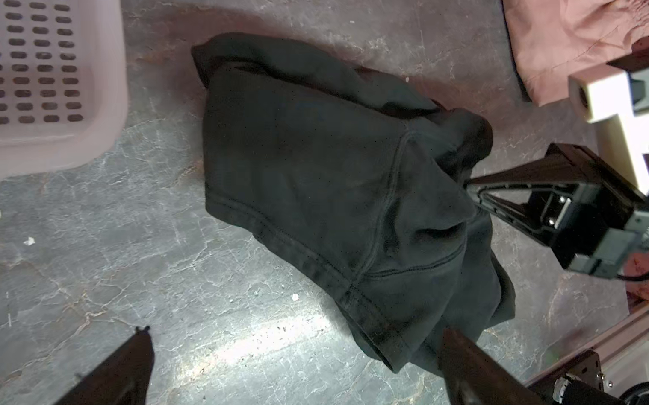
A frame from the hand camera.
Hey, which is nearer the camera, the point at (370, 214) or the point at (606, 45)? point at (370, 214)
How far from the camera would you say the point at (119, 246) is in cm? 23.7
What distance separates the point at (370, 214) from the point at (606, 45) in cm? 53.9
